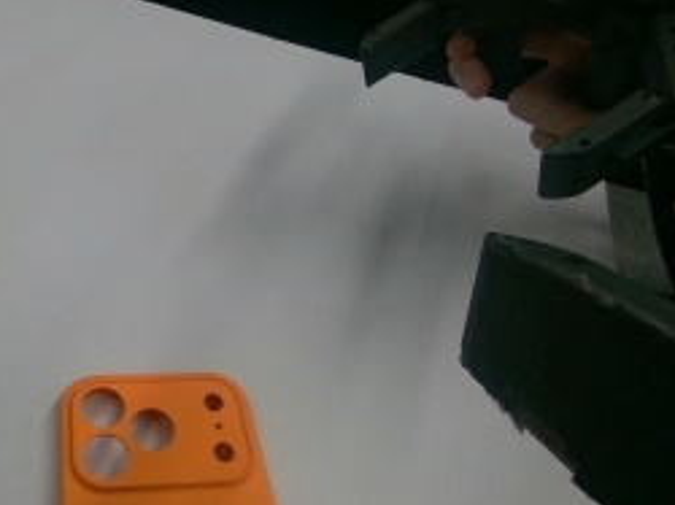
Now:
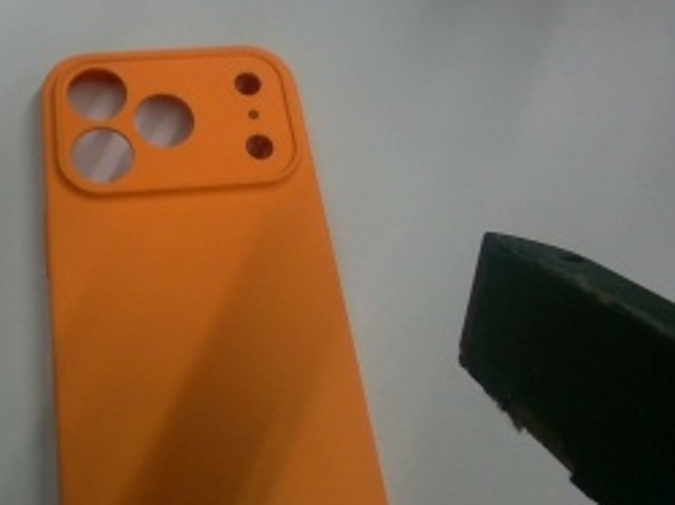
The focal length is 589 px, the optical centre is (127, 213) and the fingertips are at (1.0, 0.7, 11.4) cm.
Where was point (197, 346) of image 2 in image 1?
out of view
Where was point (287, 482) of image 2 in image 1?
out of view
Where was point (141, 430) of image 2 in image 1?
out of view
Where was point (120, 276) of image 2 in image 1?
out of view
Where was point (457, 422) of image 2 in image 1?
out of view
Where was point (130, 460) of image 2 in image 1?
out of view
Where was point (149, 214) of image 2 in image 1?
out of view
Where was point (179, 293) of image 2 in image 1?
out of view
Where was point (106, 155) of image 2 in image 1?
[108, 456]
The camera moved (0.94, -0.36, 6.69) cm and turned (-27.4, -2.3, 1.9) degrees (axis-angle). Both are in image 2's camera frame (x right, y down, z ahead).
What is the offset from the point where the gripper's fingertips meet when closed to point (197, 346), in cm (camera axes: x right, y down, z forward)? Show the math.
Match in image 1: out of view, so can't triangulate
Depth by eye ≈ 14.3 cm
Right of the camera = (x - centre x) · depth / focal length = (197 - 127) · 14.3 / 589 = 1.7 cm
Down from the camera = (y - centre y) · depth / focal length = (346 - 213) · 14.3 / 589 = 3.2 cm
From the fingertips = (right, down, depth) - fingertips = (1.7, 3.2, 14.3) - (1.0, 0.7, 11.4) = (0.7, 2.5, 2.9) cm
Would the fingertips close on that exact spot? no
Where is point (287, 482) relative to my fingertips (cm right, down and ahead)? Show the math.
Match in image 1: out of view, so can't triangulate
Depth by eye ≈ 13.3 cm
Right of the camera = (x - centre x) · depth / focal length = (287 - 127) · 13.3 / 589 = 3.6 cm
Down from the camera = (y - centre y) · depth / focal length = (482 - 213) · 13.3 / 589 = 6.1 cm
From the fingertips = (right, down, depth) - fingertips = (3.6, 6.1, 13.3) - (1.0, 0.7, 11.4) = (2.6, 5.4, 1.9) cm
Would the fingertips close on that exact spot? no
